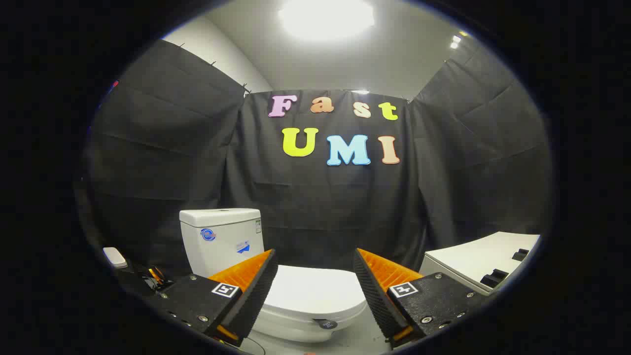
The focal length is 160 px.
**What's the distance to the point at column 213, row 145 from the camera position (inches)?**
42.2 inches

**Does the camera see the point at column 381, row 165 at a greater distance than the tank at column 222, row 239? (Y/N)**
Y

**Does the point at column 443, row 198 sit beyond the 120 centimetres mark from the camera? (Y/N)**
N

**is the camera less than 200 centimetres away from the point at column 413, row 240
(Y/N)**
Y

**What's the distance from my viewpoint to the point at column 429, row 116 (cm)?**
101.0 centimetres

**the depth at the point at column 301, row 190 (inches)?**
46.5 inches

